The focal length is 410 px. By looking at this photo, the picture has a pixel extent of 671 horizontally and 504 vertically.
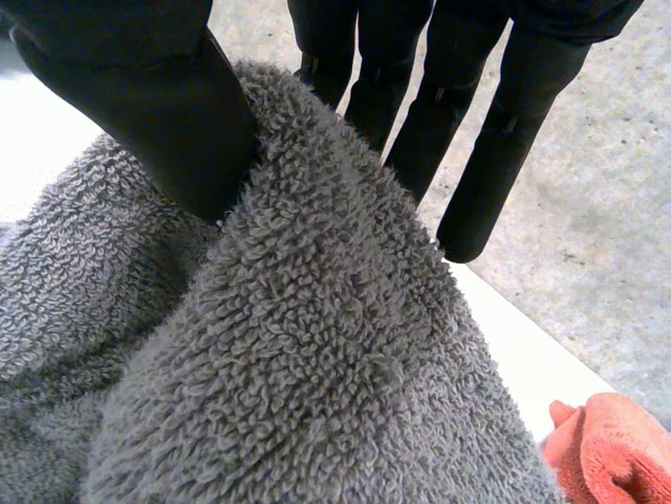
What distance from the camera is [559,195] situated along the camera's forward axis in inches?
22.67

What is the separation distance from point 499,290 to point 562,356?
0.124 m

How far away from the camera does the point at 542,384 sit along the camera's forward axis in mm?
446

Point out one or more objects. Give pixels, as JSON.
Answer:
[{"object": "towel", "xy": [315, 366]}]

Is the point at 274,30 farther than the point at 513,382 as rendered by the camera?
Yes

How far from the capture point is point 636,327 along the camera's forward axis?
1.836ft

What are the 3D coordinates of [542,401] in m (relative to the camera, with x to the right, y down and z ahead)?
(0.211, 0.153, 0.411)

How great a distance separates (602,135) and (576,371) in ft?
1.034

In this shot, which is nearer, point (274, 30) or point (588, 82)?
point (588, 82)

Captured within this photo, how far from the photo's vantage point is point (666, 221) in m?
0.525

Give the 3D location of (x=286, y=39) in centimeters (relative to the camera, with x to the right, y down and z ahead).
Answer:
(-8.0, -37.1, 73.0)

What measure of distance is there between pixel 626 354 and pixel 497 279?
0.196m

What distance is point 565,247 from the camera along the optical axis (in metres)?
0.583

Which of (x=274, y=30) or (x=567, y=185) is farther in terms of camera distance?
(x=274, y=30)

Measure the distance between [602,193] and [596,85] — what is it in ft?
0.464

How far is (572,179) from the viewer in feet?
1.853

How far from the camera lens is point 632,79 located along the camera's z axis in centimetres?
51.6

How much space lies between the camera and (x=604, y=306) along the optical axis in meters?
0.573
